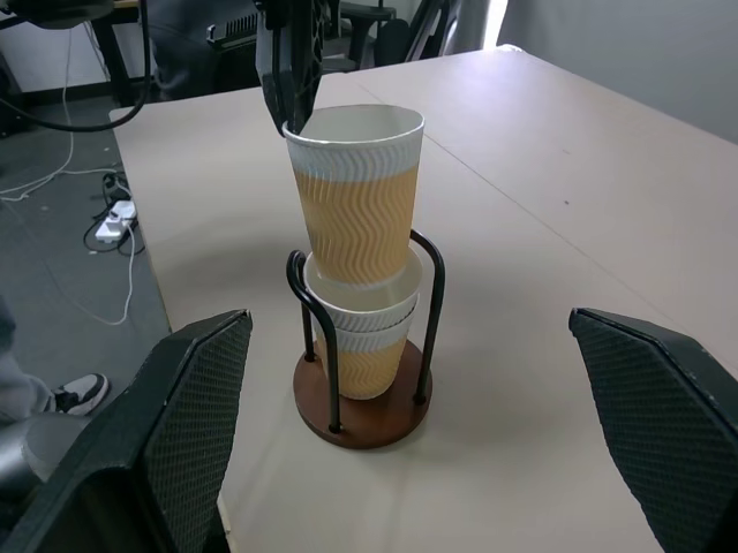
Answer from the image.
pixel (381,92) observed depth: 75.5 cm
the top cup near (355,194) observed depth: 21.1 cm
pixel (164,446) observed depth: 6.1 cm
